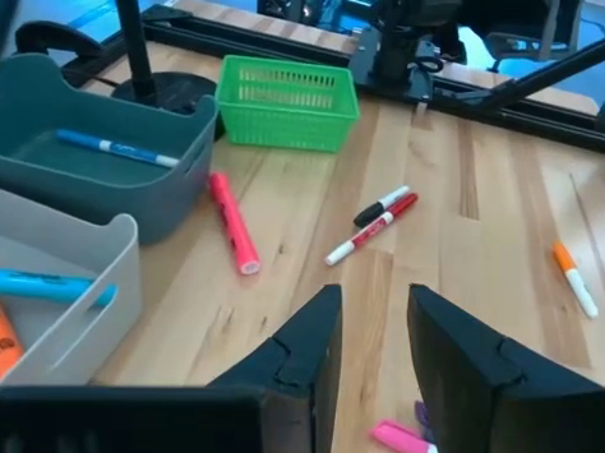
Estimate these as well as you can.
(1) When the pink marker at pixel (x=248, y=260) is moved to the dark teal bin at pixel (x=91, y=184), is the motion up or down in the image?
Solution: up
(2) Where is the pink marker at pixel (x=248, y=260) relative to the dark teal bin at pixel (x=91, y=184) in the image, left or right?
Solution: right
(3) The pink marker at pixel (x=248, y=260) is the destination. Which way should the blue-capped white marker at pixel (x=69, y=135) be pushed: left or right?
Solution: right
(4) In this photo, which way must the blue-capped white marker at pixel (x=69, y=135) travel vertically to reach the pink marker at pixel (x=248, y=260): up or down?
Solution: down
